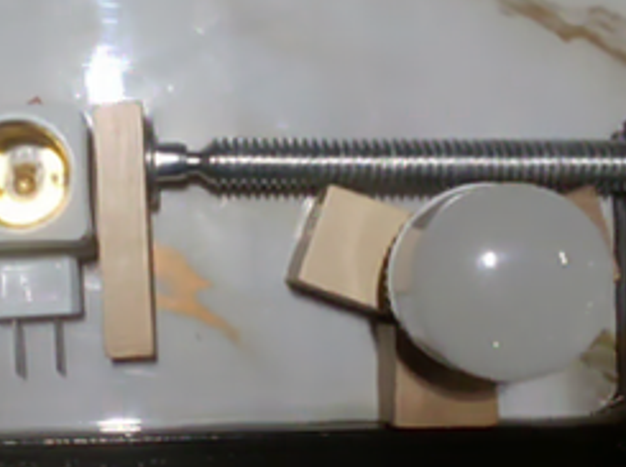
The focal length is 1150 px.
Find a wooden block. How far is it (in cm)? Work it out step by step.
Position in the image: (121, 118)
Endpoints: (116, 103), (130, 358)
Span in the image = sqrt((130 - 116)^2 + (358 - 103)^2) = 255 px
Real span: about 7.5 cm
Distance = focal length * real span / span in the image = 1150 * 7.5 / 255 = 33.8 cm
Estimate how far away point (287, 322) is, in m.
0.363
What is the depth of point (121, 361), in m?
0.362
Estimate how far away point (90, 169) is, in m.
0.332
